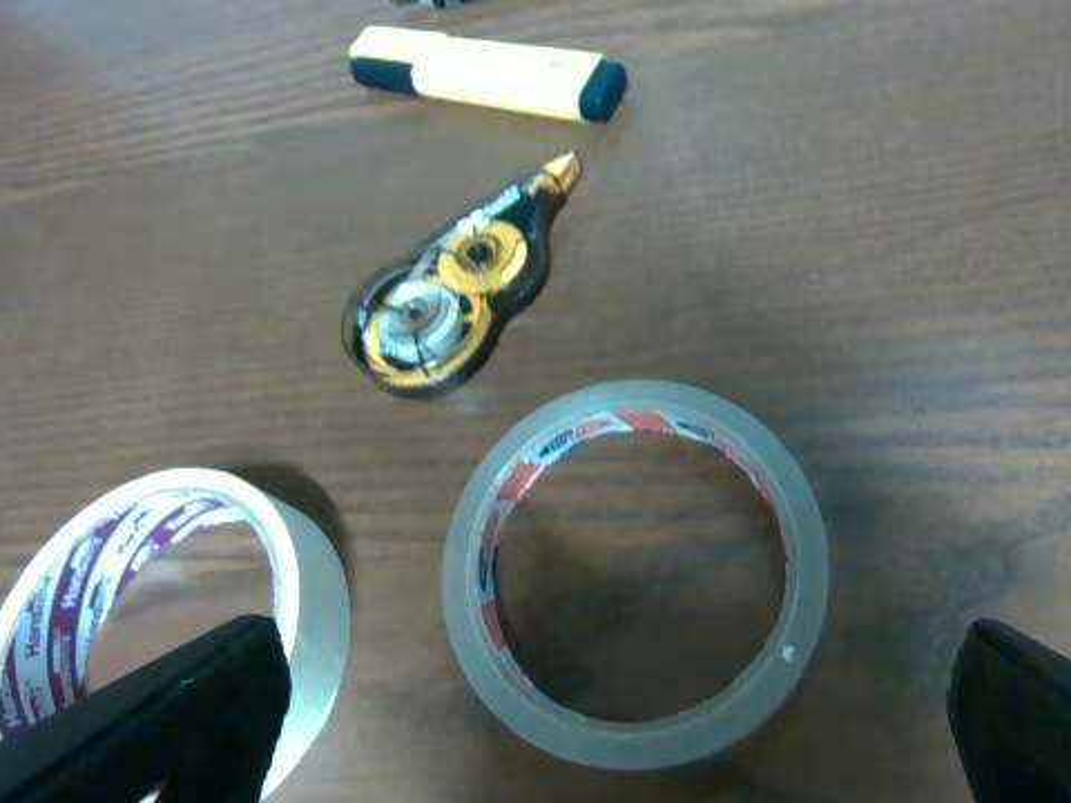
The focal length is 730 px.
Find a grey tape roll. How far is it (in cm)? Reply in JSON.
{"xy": [639, 404], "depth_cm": 19.3}
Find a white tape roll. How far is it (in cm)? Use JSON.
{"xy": [172, 502], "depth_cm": 20.5}
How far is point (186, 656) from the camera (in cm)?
7.9
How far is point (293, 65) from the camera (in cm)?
32.1
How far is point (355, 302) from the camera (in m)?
0.231
